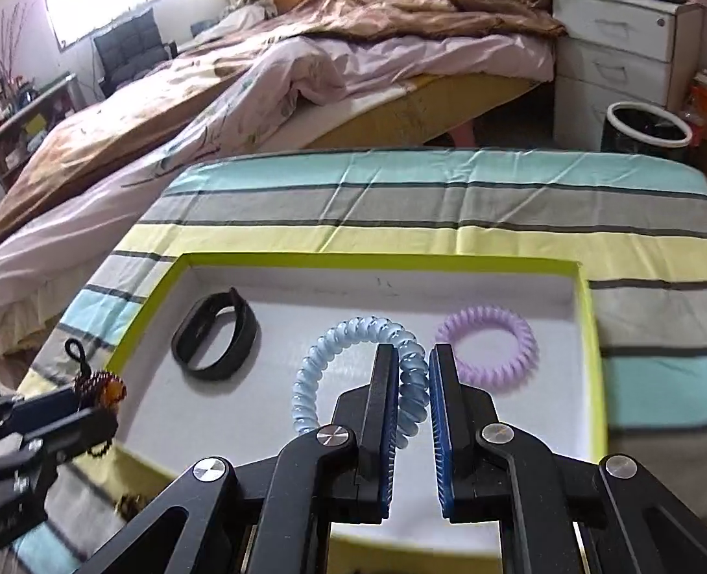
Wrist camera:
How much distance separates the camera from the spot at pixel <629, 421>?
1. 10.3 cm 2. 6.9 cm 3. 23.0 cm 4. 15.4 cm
4

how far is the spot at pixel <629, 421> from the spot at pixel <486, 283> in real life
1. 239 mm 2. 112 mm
2

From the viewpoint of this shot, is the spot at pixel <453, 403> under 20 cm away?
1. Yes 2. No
1

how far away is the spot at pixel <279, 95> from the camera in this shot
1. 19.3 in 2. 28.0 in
2

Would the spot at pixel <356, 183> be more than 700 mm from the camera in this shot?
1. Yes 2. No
2

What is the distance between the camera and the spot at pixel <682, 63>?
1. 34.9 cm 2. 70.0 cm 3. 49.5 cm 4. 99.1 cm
2

